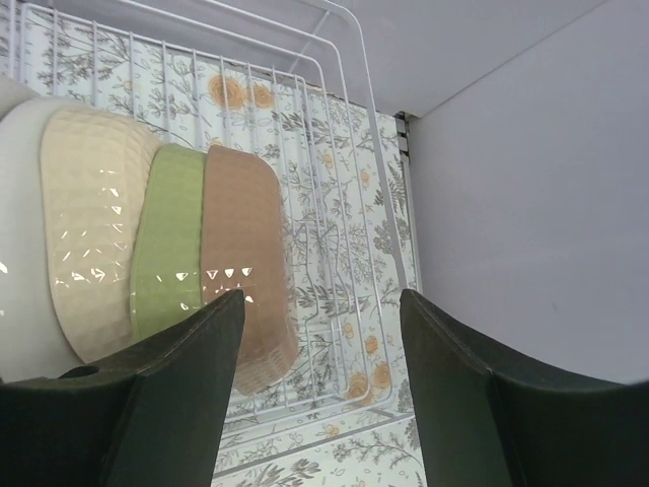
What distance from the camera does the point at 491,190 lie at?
1.631 feet

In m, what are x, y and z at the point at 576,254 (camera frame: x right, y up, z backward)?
(0.261, -0.006, -0.410)

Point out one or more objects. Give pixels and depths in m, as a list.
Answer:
- brown dish [243,274]: 0.190 m
- cream dish [91,233]: 0.172 m
- pale green dish [167,244]: 0.182 m
- rack [340,193]: 0.477 m

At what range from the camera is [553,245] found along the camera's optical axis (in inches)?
16.92

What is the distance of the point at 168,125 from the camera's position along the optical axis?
378 mm

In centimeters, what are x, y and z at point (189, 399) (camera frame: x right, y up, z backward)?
(-3.1, -3.5, -9.2)

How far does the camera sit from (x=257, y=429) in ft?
1.211

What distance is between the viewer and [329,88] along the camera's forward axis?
0.498m

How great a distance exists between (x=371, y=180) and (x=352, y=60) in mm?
145

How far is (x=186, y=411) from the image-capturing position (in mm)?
89

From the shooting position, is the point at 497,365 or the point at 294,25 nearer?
the point at 497,365

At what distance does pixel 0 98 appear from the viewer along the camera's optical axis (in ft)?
0.578

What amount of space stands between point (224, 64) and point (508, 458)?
456mm

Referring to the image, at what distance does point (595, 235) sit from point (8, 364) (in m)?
0.468

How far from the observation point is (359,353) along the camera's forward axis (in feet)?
1.485

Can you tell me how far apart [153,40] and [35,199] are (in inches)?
11.64

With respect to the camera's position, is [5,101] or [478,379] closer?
[478,379]
